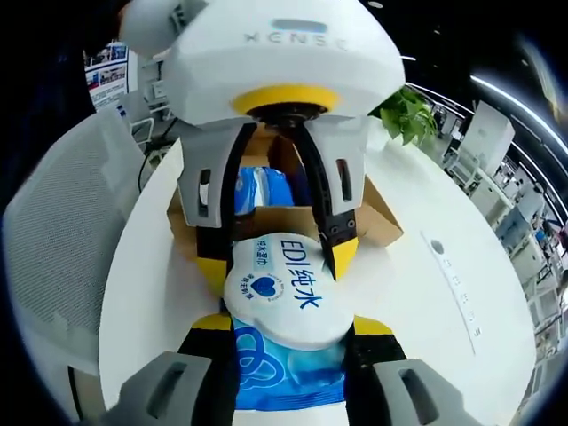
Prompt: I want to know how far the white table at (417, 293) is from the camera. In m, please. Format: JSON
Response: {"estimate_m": 0.233}

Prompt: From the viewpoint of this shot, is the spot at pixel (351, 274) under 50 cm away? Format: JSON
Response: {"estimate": true}

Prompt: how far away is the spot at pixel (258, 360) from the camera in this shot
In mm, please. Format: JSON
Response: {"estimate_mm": 71}

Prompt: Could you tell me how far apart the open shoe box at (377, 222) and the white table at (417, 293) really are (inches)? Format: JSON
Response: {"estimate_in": 5.7}

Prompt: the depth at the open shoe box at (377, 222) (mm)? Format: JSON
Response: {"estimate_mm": 210}

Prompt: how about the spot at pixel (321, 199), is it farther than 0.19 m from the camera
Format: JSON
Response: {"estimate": false}

